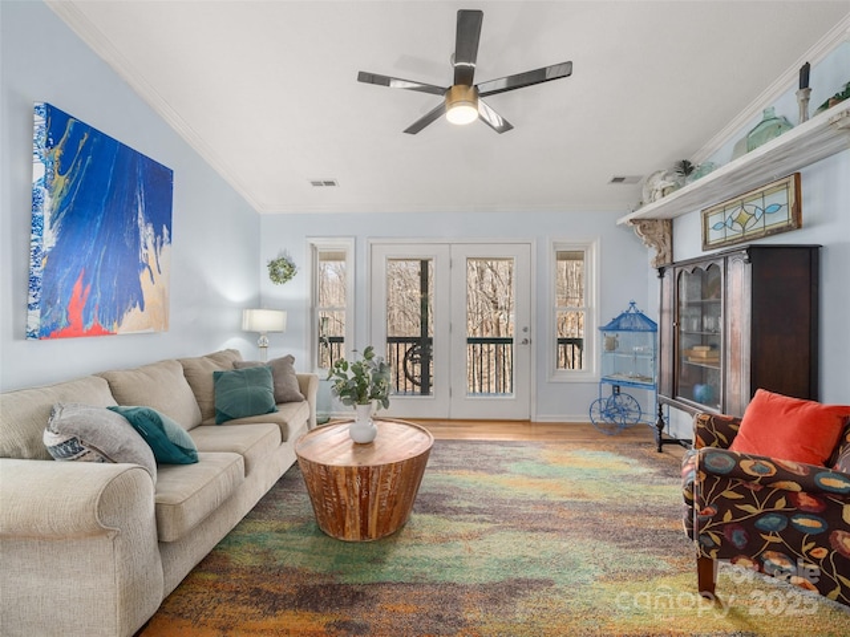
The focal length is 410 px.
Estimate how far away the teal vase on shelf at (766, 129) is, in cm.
257.4
